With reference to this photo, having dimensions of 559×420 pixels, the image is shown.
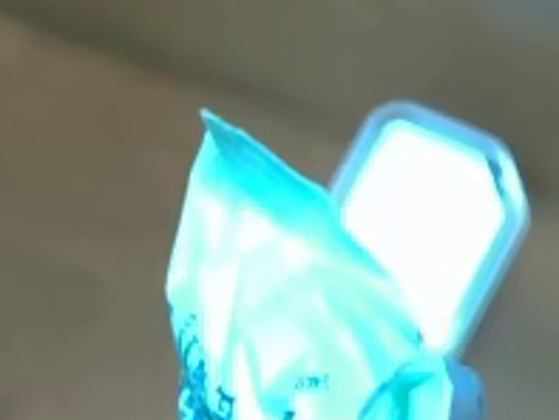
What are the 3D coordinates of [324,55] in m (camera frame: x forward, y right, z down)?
(0.585, 0.030, -0.098)

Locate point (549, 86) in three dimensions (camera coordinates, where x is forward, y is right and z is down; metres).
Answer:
(0.516, 0.154, -0.070)

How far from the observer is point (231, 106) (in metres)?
0.634

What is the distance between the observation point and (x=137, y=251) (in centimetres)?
56.3

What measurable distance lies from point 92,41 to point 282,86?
15.0 cm

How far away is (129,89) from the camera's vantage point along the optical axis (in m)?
0.647

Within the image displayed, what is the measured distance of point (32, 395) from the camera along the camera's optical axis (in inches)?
19.92

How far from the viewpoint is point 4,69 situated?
2.173 feet

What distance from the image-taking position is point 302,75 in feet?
1.998

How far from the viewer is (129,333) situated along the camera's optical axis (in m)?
0.528

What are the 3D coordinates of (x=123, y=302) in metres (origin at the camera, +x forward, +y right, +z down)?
(0.541, -0.089, 0.054)

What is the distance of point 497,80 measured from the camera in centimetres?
53.2

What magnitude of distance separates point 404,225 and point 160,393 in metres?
0.161

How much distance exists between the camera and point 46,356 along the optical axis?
20.54 inches
